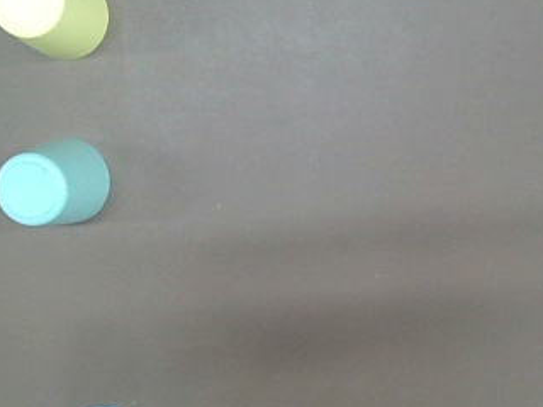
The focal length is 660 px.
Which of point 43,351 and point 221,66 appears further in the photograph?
point 43,351

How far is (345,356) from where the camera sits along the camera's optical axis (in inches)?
23.70

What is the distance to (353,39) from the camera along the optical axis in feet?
1.854

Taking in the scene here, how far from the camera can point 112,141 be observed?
58.8 cm

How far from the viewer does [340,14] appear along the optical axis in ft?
1.847

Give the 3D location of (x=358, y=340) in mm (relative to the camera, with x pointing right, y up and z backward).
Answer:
(80, -126, -599)

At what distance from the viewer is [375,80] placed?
568 millimetres

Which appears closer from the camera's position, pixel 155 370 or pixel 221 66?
pixel 221 66

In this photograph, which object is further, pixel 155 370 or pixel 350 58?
pixel 155 370

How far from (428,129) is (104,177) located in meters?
0.287

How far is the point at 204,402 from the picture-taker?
615 millimetres

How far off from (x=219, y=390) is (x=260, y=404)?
0.040 metres

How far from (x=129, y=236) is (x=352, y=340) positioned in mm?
223

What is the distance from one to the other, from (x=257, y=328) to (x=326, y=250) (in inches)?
3.81

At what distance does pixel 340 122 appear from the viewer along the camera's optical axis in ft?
1.886

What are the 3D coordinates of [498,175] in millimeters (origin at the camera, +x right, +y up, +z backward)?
(200, 25, -573)

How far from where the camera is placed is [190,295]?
1.976 feet

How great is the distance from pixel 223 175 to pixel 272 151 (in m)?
0.049

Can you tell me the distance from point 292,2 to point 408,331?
31.0cm

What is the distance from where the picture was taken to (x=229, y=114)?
579 millimetres

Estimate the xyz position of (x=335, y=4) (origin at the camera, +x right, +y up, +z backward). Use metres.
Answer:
(0.055, 0.170, -0.562)
